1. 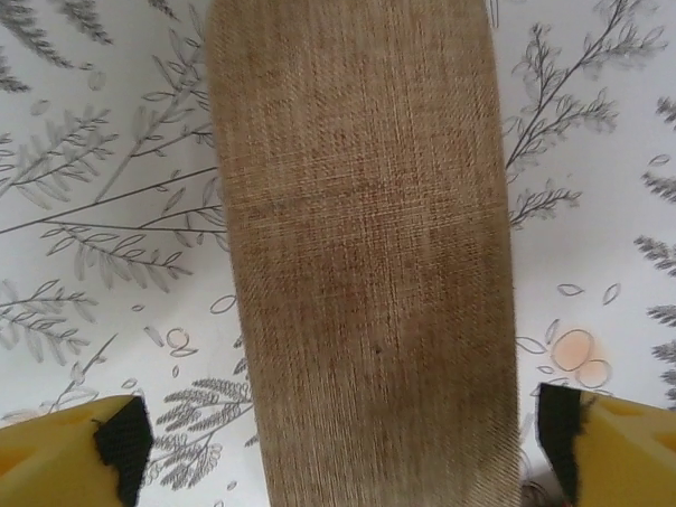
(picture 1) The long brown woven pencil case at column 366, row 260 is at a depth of 8.6 centimeters.
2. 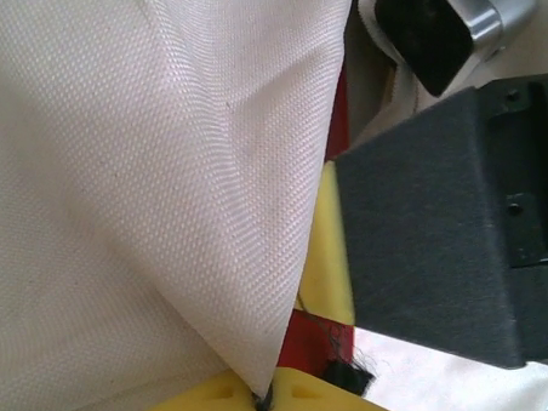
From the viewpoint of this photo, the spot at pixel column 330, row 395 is 7.7 centimeters away.
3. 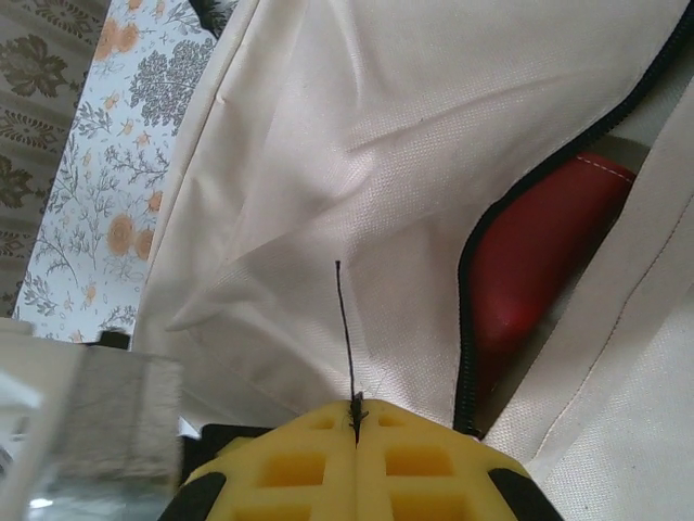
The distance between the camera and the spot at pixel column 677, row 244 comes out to 12.7 centimeters.
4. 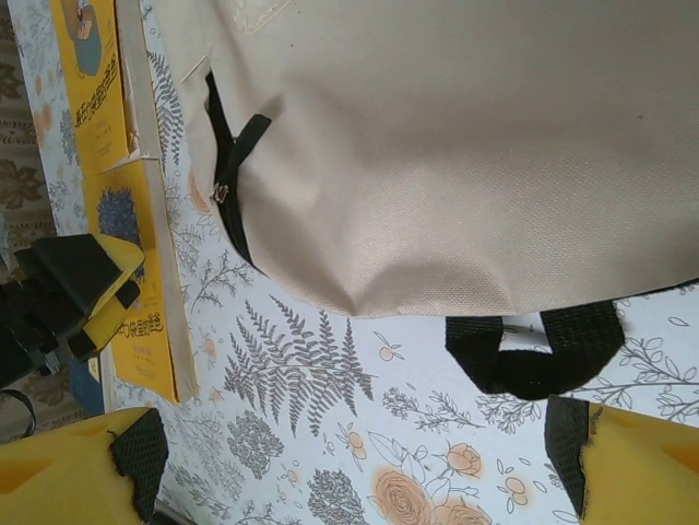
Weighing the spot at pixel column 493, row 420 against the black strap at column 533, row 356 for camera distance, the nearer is the black strap at column 533, row 356.
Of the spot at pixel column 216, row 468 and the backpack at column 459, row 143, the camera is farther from the spot at pixel column 216, row 468.
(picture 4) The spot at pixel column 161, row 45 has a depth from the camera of 32.4 centimeters.
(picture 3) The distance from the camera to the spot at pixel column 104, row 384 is 9.4 centimeters.
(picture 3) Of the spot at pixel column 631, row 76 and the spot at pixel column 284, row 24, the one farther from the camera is the spot at pixel column 284, row 24.
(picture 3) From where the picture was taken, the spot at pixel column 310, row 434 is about 7.4 centimeters away.
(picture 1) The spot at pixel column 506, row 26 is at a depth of 11.4 centimeters.
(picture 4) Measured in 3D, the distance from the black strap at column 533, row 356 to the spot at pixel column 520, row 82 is 10.4 centimeters.
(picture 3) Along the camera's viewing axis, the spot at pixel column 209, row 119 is 21.6 centimeters out.
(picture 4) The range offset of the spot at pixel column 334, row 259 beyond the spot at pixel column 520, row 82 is 4.8 centimeters.
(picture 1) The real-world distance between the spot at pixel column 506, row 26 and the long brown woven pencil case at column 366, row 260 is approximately 7.8 centimeters.
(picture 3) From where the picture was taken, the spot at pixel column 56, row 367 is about 9.2 centimeters away.
